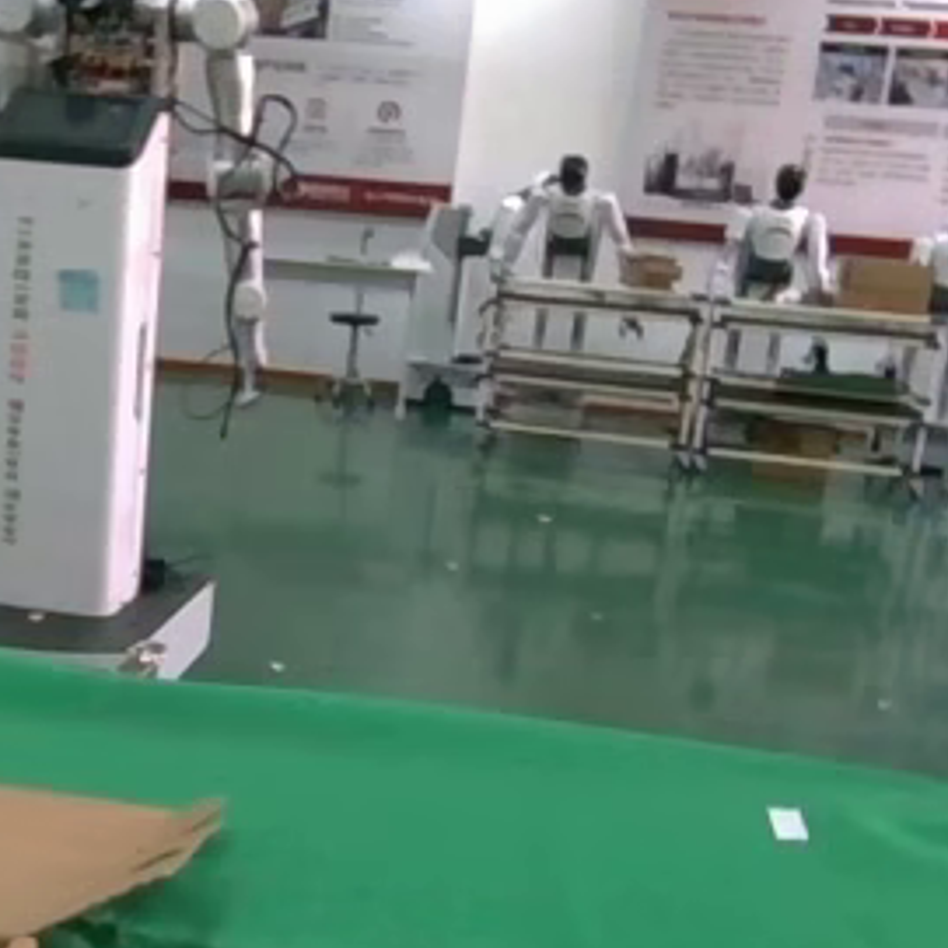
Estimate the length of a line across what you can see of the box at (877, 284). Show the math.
Physical size ≈ 36.0 cm
Edges: (842, 280), (929, 291)
Size in the image = √((929 − 842)² + (291 − 280)²) = 88 px
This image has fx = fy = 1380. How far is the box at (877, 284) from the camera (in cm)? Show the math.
Depth = focal length × physical size / size in the image = 1380 × 36.0 / 88 = 564.5 cm
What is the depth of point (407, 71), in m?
6.406
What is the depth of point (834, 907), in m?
0.620
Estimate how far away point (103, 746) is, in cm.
74.7
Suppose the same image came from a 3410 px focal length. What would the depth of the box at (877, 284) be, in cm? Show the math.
Depth = focal length × physical size / size in the image = 3410 × 36.0 / 88 = 1395.0 cm
